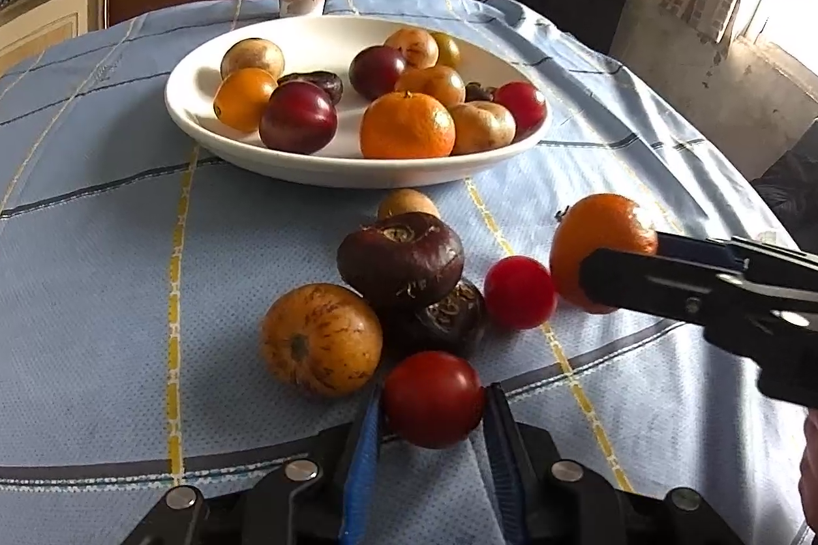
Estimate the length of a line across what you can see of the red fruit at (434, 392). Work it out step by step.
Actual span: about 2.9 cm
Edge pixels: (424, 447), (442, 351)
Apparent span = sqrt((442 - 424)^2 + (447 - 351)^2) = 98 px
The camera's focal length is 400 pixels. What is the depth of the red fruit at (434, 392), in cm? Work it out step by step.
Depth = focal length * actual span / apparent span = 400 * 2.9 / 98 = 11.8 cm
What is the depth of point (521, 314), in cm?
15.9
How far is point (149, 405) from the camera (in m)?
0.117
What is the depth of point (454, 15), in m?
0.489
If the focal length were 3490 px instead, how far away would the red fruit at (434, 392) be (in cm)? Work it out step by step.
Depth = focal length * actual span / apparent span = 3490 * 2.9 / 98 = 103.3 cm
